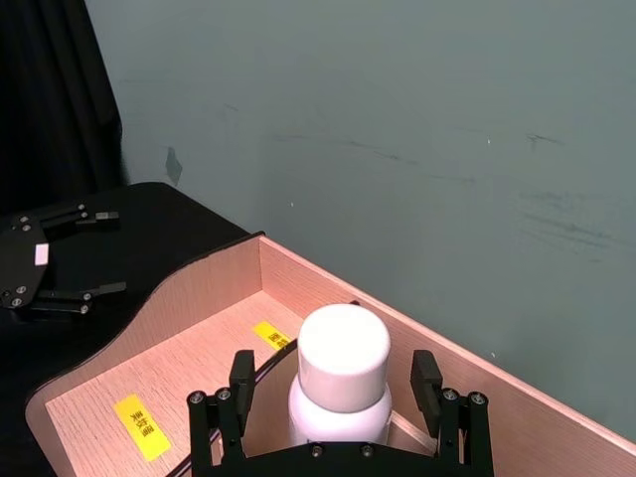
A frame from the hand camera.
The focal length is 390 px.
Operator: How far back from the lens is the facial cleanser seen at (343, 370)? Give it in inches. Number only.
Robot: 5.4
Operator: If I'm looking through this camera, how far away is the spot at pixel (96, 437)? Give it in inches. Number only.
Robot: 8.8
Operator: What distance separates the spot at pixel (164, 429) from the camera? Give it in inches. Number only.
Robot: 9.0
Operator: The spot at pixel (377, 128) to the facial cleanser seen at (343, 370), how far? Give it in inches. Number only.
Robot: 11.6
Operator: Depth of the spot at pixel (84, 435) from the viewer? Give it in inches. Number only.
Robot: 8.8
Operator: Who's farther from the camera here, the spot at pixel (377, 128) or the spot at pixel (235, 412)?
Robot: spot at pixel (377, 128)
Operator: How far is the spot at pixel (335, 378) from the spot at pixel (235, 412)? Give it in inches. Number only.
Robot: 1.4
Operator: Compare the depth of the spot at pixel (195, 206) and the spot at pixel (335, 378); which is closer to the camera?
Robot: spot at pixel (335, 378)
